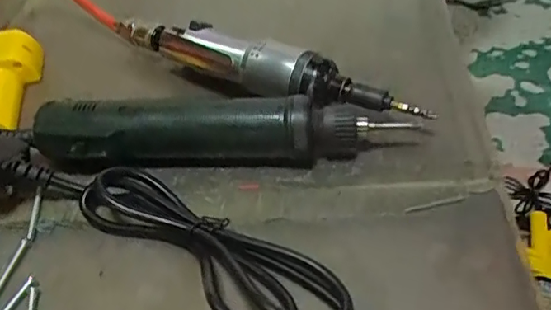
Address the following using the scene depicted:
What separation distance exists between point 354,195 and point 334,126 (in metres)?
0.046

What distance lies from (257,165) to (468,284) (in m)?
0.149

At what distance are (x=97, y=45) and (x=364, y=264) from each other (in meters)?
0.339

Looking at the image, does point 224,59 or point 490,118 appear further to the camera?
point 490,118

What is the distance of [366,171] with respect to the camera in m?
0.350

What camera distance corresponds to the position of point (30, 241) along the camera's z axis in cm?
32.3

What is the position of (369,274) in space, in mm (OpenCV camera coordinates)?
(52, 66, 297)

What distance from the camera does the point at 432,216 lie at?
1.043ft

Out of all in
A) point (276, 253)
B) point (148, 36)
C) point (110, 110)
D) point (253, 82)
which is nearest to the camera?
point (276, 253)

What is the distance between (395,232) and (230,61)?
0.178 m

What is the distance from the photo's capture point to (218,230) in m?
0.305

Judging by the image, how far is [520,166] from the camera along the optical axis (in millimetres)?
1369

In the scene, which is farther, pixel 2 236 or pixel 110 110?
pixel 110 110

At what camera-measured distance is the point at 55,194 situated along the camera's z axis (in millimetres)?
351

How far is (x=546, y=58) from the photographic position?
5.372 ft

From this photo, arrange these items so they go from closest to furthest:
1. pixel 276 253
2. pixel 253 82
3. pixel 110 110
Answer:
pixel 276 253
pixel 110 110
pixel 253 82

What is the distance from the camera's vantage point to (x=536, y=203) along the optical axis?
4.043 feet

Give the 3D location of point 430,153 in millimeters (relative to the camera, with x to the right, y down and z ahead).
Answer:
(102, -1, 352)

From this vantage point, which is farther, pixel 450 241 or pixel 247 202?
pixel 247 202

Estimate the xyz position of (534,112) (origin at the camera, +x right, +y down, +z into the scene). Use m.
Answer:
(0.714, -0.117, 1.481)

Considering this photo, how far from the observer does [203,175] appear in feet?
1.187

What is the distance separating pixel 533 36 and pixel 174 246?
1780mm

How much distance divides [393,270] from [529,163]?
4.011 feet
